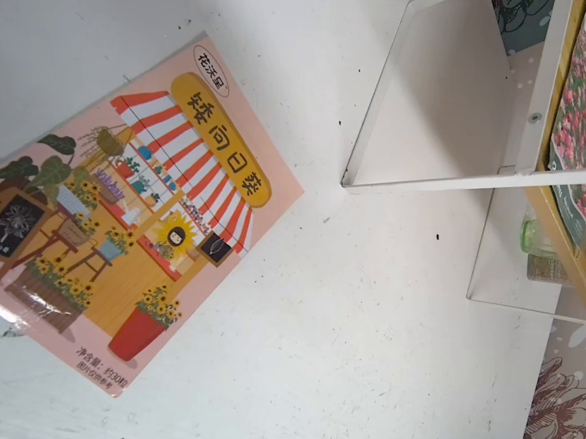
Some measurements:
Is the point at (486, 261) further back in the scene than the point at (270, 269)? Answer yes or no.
yes
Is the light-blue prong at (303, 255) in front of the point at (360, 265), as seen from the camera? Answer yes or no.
light-blue prong not found
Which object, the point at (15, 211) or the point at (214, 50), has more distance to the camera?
the point at (214, 50)
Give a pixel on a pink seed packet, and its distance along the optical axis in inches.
(95, 212), 9 in
